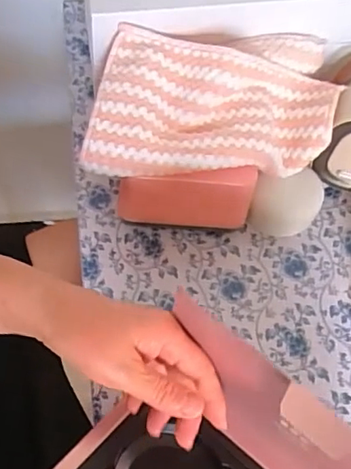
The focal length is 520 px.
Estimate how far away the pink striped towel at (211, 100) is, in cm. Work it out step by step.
Edge pixels: (94, 100), (334, 118)
Actual span ≈ 19.7 cm
Apparent span = √((334 − 94)² + (118 − 100)²) = 241 px
Distance from the camera = focal length × actual span / apparent span = 520 × 19.7 / 241 = 42.5 cm
